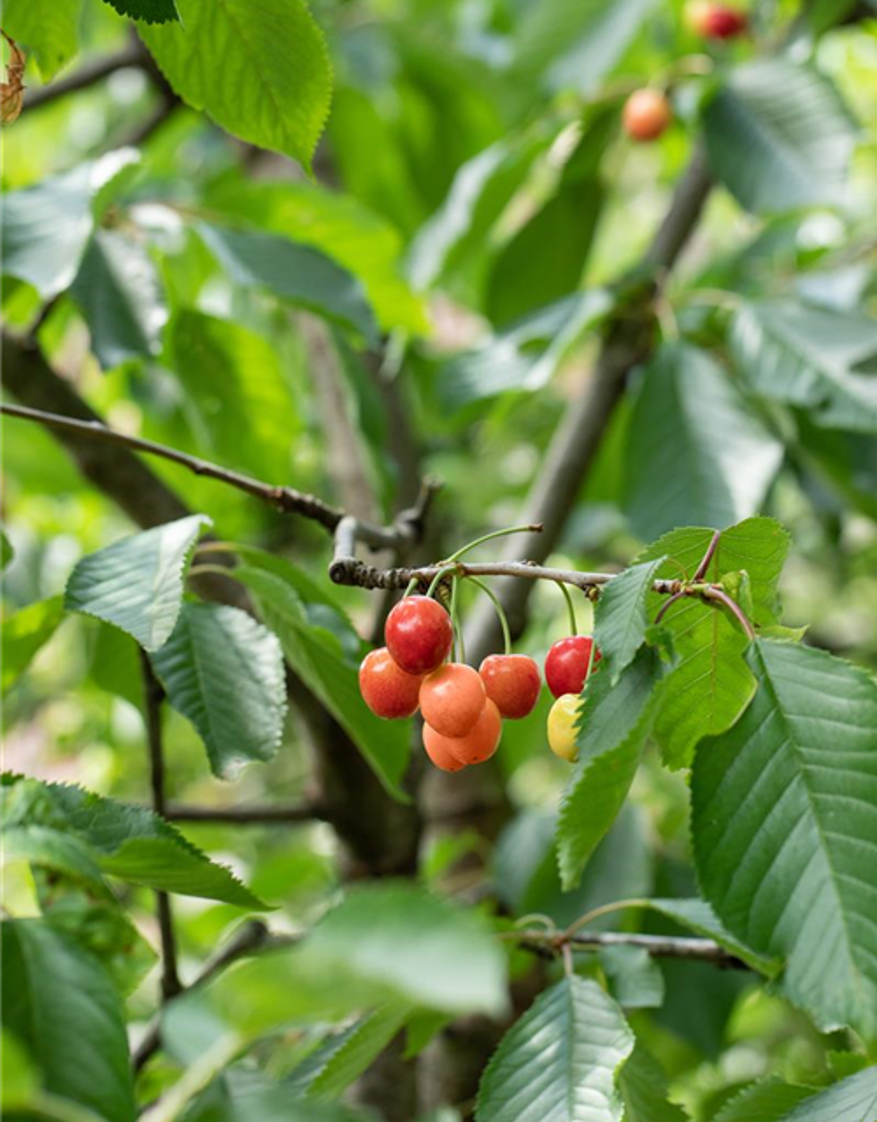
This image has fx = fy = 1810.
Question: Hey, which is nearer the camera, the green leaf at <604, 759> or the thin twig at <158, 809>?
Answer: the green leaf

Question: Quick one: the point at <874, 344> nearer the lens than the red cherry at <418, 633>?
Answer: no

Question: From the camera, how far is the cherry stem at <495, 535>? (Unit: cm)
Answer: 52.0 centimeters

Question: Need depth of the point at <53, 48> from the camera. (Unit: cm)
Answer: 53.2 centimeters

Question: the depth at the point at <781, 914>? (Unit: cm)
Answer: 47.2 centimeters

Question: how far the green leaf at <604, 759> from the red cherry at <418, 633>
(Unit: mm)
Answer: 68 millimeters

